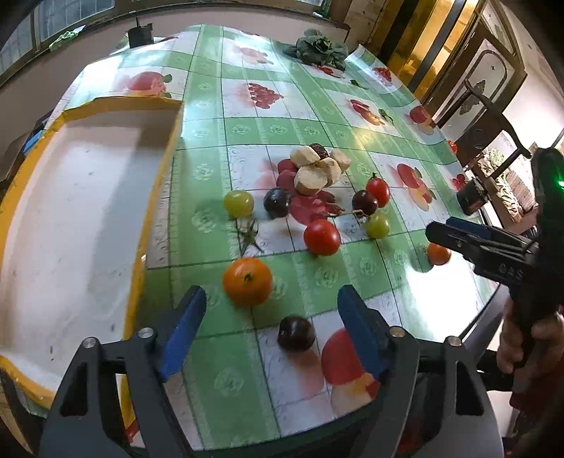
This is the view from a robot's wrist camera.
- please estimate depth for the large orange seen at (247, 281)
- About 13.9 centimetres
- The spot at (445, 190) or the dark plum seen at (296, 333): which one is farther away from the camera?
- The spot at (445, 190)
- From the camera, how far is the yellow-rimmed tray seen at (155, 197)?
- About 14.5 centimetres
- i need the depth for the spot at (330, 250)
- About 17.6 centimetres
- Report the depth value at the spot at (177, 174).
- About 20.1 centimetres
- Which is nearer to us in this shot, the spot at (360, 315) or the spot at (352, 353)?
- The spot at (360, 315)
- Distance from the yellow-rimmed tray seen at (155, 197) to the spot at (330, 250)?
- About 14.5 centimetres
